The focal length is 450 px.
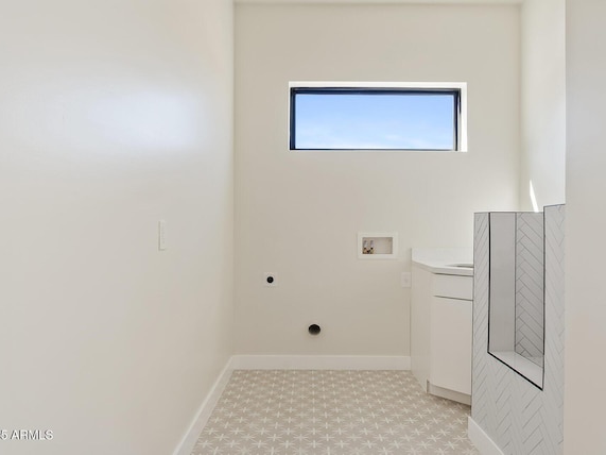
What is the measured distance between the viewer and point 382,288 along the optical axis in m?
3.48

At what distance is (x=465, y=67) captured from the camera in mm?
3462

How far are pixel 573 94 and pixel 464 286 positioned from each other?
1.81 metres

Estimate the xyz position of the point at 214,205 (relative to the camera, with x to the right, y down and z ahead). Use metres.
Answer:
(-0.54, -0.13, 2.83)

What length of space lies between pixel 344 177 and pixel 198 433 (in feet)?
6.64

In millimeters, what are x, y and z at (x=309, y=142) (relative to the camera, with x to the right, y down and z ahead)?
(52, -671, 3608)

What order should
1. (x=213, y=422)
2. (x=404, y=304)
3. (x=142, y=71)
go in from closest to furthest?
(x=142, y=71) → (x=213, y=422) → (x=404, y=304)

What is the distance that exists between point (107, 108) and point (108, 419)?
2.92ft

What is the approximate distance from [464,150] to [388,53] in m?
0.95

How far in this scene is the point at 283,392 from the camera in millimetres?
2937

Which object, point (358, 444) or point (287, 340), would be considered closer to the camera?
point (358, 444)

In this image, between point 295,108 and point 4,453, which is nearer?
point 4,453

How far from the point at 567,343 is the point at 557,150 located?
211cm

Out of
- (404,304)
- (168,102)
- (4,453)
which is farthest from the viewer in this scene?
(404,304)

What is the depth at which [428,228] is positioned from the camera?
11.3 ft

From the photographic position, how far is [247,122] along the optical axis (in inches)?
138

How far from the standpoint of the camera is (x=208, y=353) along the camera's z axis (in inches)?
105

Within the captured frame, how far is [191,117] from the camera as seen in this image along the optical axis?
90.0 inches

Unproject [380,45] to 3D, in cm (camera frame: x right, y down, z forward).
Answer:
(60, -140, 347)

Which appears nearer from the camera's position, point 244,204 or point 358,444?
point 358,444

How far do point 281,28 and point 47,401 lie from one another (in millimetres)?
3145

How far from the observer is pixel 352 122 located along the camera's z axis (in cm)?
362

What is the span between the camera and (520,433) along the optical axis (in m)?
1.77
